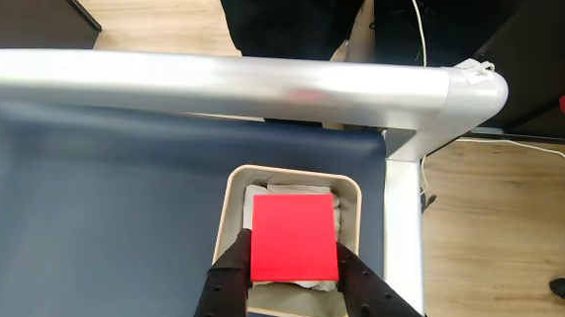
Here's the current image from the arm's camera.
The span of the red cube from edge to edge is 3.8 centimetres.
Between the silver metal rail and the red cube, the nearer to the camera turns out to be the red cube.
The silver metal rail at x=231, y=87 lies at a distance from the red cube at x=292, y=235 of about 8.9 centimetres.
